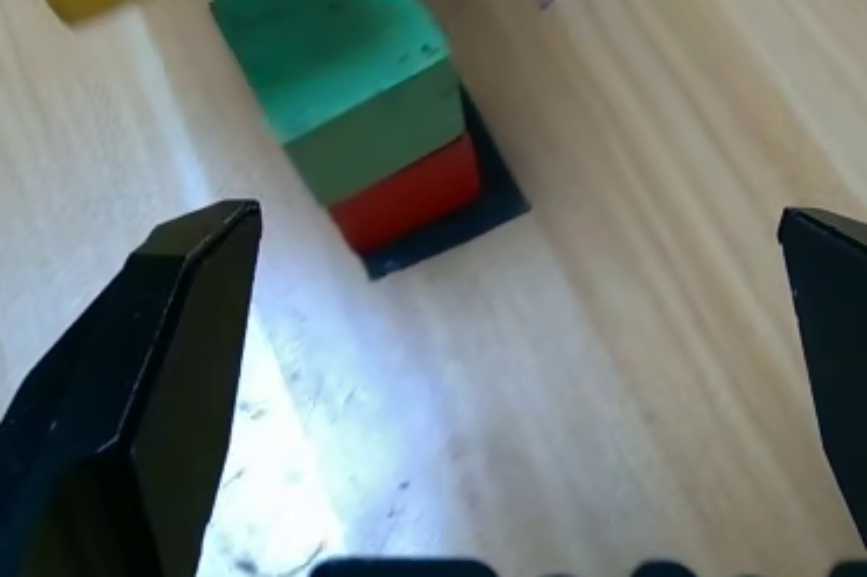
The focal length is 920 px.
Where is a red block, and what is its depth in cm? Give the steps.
Pixel: (438, 185)
Edge pixels: (345, 236), (476, 163)
Apparent size = √((476 − 345)² + (236 − 163)²) = 150 px
Real size ≈ 3.9 cm
Distance from the camera = focal length × real size / apparent size = 920 × 3.9 / 150 = 23.9 cm
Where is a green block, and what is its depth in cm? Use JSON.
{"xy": [333, 38], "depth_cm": 19.9}
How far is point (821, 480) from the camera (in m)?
0.219
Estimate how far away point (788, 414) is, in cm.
22.6
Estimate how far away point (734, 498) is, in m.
0.219
